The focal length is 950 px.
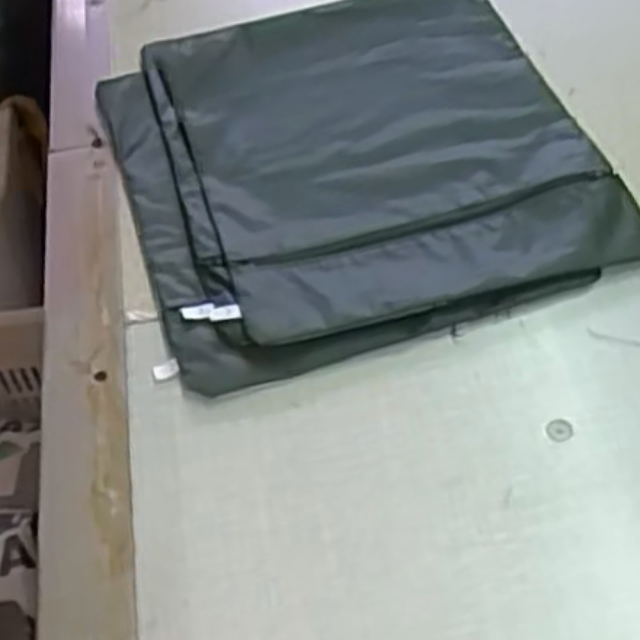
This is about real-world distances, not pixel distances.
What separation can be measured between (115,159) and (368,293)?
0.731 ft

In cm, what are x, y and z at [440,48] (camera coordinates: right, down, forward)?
(9.4, -21.2, 73.9)

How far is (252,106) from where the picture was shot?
69.8 cm

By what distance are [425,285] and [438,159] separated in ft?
0.399

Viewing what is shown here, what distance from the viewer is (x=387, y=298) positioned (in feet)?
1.888

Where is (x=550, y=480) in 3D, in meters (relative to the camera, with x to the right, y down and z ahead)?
(0.124, 0.086, 0.512)

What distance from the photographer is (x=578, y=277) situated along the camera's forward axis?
0.584 metres

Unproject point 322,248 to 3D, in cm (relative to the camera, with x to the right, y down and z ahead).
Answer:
(0.1, -4.6, 61.1)

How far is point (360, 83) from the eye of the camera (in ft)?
2.326

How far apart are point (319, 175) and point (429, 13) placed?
203 mm

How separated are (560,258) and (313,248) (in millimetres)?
155

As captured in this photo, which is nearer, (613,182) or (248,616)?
(248,616)

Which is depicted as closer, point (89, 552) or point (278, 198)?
point (89, 552)

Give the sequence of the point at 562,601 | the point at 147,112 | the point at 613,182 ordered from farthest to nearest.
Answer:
the point at 147,112 > the point at 613,182 > the point at 562,601

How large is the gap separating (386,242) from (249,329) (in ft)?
0.369

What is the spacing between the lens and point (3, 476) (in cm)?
112.0

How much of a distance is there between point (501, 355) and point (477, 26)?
0.318 m

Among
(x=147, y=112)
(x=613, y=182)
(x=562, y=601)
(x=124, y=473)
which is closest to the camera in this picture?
(x=562, y=601)

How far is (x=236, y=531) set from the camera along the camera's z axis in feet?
1.633

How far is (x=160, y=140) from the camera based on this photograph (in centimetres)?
68.5

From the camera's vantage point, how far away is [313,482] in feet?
1.683

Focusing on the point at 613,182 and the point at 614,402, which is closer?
the point at 614,402

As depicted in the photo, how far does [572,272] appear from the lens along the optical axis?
0.584 meters
